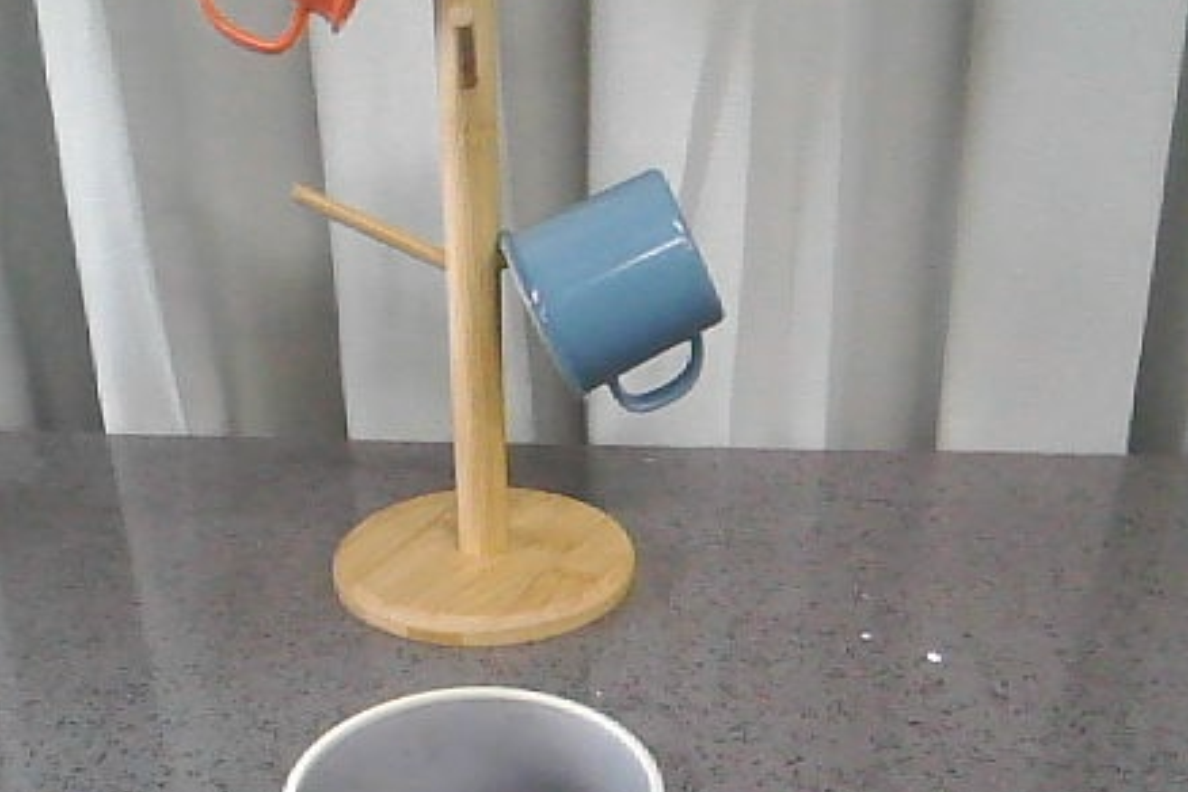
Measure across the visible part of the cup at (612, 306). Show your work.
Real span ≈ 6.9 cm
Endpoints: (542, 338), (703, 266)
Span in pixels = √((703 - 542)² + (338 - 266)²) = 176 px
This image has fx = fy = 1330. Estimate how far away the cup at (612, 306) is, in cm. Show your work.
Distance from the camera = focal length · real span / span in pixels = 1330 · 6.9 / 176 = 52.1 cm
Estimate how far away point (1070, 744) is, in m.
0.472
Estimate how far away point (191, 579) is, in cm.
59.0
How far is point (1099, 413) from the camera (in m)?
0.681
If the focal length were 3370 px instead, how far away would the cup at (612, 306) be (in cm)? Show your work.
Distance from the camera = focal length · real span / span in pixels = 3370 · 6.9 / 176 = 132.1 cm
